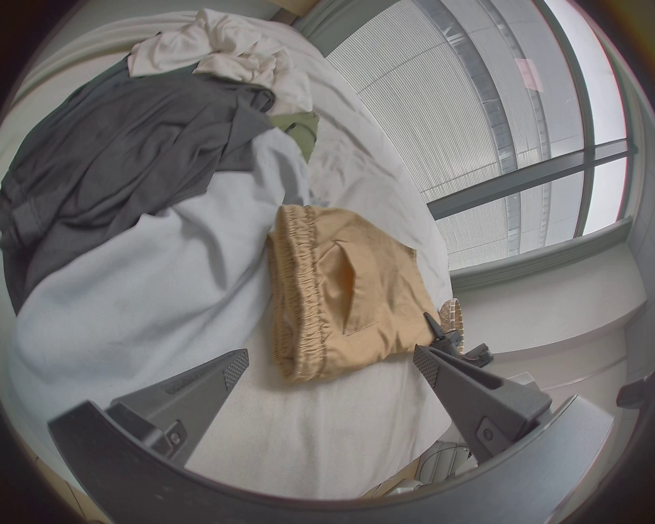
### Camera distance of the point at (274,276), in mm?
The depth is 163 mm.

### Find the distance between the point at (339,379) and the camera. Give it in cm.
The camera is 21.1 cm from the point at (339,379).

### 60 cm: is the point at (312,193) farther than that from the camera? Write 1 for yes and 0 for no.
0

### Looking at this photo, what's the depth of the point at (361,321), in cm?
Around 20.6 cm.

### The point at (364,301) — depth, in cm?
It's roughly 20.9 cm from the lens.

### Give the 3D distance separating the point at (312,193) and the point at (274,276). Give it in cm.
Best guess: 13.9 cm.

